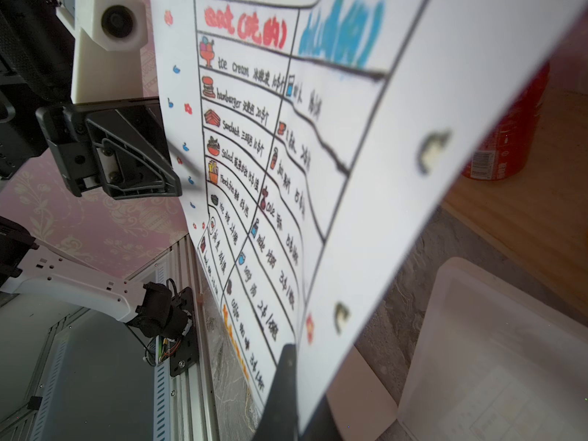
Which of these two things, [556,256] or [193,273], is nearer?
[556,256]

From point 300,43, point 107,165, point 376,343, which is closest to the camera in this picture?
point 300,43

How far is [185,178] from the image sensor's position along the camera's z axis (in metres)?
0.188

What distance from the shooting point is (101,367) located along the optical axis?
0.666 metres

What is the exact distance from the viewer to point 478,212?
259 millimetres

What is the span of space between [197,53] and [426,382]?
325 millimetres

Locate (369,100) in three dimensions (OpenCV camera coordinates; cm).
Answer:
(1.5, -2.3, 4.9)

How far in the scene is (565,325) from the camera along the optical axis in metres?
0.132

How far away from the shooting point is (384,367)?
1.327ft

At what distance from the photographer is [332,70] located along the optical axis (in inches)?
2.39

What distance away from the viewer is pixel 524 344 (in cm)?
15.0

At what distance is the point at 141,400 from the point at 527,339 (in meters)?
0.702

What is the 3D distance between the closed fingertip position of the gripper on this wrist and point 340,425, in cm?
37.9

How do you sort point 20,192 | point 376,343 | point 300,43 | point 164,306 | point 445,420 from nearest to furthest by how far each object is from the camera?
point 300,43 < point 445,420 < point 376,343 < point 164,306 < point 20,192

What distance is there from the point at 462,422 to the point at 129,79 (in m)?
0.404

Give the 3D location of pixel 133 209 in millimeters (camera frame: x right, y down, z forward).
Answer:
(-477, -31, 733)

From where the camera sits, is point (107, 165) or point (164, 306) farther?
point (164, 306)

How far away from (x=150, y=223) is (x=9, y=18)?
66.5 centimetres

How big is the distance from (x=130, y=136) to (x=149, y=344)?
2.009 ft

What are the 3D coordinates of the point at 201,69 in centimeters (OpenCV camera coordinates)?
(-5.2, -8.0, 13.9)

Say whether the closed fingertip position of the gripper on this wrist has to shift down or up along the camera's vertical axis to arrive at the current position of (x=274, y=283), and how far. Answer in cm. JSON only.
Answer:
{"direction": "up", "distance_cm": 2.1}

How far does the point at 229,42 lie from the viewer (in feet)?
0.381

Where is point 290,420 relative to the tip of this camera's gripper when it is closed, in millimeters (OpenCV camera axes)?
(-1, -3, -34)

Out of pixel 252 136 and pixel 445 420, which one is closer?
pixel 252 136

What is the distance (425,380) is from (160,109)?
1.128 ft

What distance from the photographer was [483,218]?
0.834 ft

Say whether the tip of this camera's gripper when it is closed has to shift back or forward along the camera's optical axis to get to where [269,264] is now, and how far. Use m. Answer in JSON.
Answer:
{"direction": "forward", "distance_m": 0.030}
